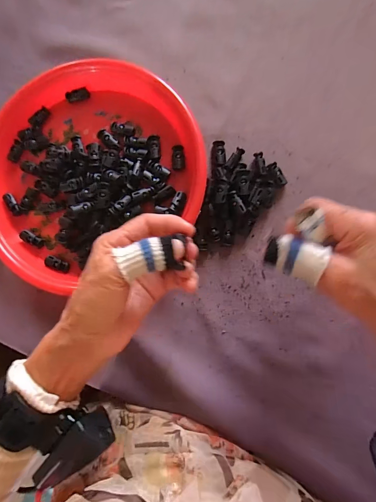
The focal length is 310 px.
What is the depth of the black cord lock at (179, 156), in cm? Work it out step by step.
Edge pixels: (178, 144), (178, 171)
True size ≈ 3.0 cm
Apparent size = 171 − 144 = 27 px
Distance = focal length × true size ÷ apparent size = 310 × 3.0 ÷ 27 = 34.4 cm
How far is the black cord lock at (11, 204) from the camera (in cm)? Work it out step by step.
Edge pixels: (5, 193), (18, 215)
True size ≈ 3.0 cm
Apparent size = √((18 − 5)² + (215 − 193)²) = 26 px
Distance = focal length × true size ÷ apparent size = 310 × 3.0 ÷ 26 = 35.8 cm
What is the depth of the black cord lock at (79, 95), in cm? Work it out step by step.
Edge pixels: (65, 99), (90, 92)
True size ≈ 3.1 cm
Apparent size = √((90 − 65)² + (99 − 92)²) = 26 px
Distance = focal length × true size ÷ apparent size = 310 × 3.1 ÷ 26 = 37.0 cm
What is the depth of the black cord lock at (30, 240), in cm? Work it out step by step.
Edge pixels: (20, 232), (45, 245)
True size ≈ 3.3 cm
Apparent size = √((45 − 20)² + (245 − 232)²) = 28 px
Distance = focal length × true size ÷ apparent size = 310 × 3.3 ÷ 28 = 36.5 cm
